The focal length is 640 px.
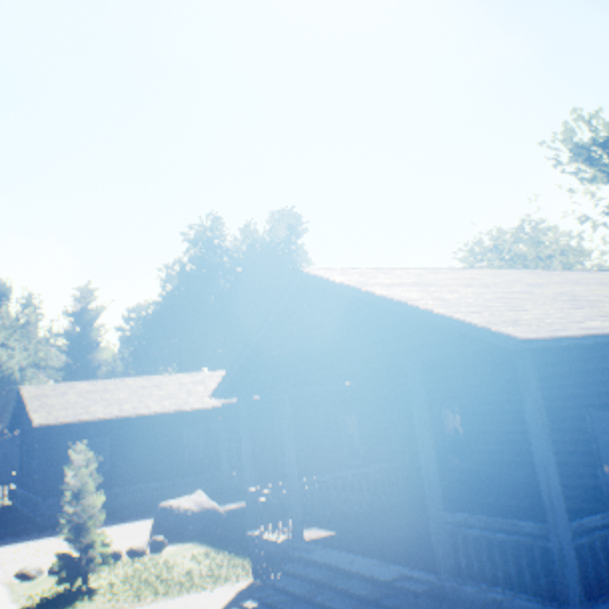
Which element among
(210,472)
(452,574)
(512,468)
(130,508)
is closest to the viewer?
(452,574)

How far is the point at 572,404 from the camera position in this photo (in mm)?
14570

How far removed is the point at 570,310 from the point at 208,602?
10.4m

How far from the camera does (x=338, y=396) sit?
22.9 meters

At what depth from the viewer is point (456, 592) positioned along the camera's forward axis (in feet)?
34.7

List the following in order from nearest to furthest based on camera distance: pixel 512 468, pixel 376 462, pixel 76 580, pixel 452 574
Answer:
pixel 452 574 < pixel 512 468 < pixel 76 580 < pixel 376 462

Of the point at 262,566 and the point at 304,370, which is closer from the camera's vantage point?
the point at 304,370

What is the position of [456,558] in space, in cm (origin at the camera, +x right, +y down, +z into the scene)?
(279, 452, 1267)

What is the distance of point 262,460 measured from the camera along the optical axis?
28297mm

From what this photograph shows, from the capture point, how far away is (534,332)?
889 centimetres

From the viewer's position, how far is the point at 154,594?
16.7 m

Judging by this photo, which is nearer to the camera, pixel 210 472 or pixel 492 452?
pixel 492 452

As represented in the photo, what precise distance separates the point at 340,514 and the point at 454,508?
122 inches

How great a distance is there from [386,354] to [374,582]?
4040 mm

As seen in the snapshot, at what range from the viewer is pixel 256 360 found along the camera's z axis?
1692 cm

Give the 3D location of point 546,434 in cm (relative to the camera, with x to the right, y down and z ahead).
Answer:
(331, 169, 917)

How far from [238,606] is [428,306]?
870 cm

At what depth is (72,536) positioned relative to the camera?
60.0 feet

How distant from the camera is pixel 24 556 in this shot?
952 inches

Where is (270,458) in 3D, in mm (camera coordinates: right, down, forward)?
(-1390, 6065, 27644)

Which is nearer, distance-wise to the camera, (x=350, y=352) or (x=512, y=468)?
(x=350, y=352)

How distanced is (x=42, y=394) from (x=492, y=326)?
3198 centimetres

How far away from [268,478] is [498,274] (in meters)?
15.8
